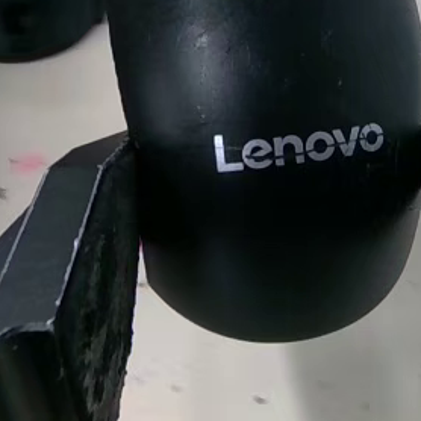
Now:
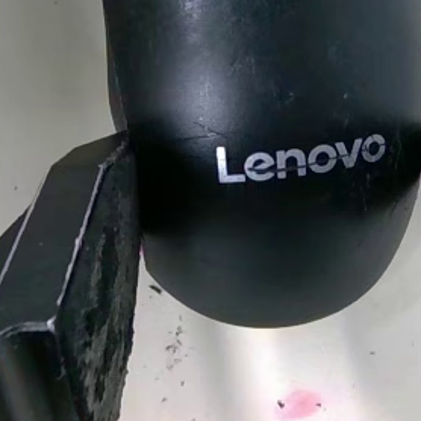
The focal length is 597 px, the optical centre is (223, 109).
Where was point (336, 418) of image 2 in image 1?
hidden
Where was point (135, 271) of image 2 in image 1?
on the gripper
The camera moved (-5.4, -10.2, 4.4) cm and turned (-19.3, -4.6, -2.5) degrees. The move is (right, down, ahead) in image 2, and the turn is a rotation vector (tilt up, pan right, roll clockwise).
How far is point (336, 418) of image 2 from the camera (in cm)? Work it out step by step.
Match in image 1: hidden, so can't triangulate
Depth ≈ 12.0 cm
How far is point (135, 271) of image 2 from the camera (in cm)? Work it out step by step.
Match in image 1: it moves with the camera, so can't triangulate
Depth ≈ 8.6 cm
